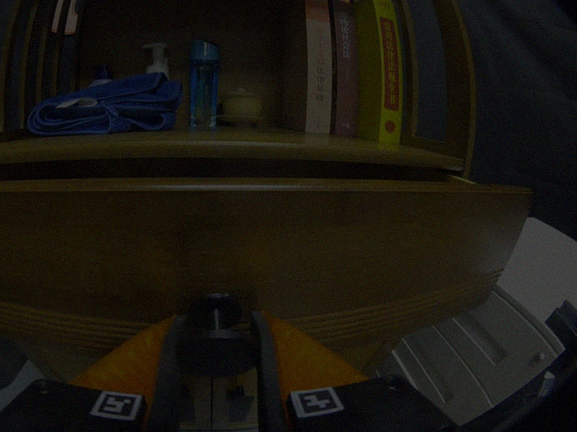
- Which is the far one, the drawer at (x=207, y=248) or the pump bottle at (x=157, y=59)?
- The pump bottle
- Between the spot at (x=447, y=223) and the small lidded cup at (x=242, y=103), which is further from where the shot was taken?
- The small lidded cup at (x=242, y=103)
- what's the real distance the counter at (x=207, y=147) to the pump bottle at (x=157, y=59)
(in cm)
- 38.2cm
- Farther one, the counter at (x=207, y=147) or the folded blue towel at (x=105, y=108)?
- The folded blue towel
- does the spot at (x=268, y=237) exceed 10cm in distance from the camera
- Yes
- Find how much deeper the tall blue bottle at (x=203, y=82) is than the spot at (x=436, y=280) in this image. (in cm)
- 24.7cm
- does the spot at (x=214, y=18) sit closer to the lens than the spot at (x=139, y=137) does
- No
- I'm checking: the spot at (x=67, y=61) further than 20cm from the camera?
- Yes
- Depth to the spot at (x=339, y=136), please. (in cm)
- 36.8cm
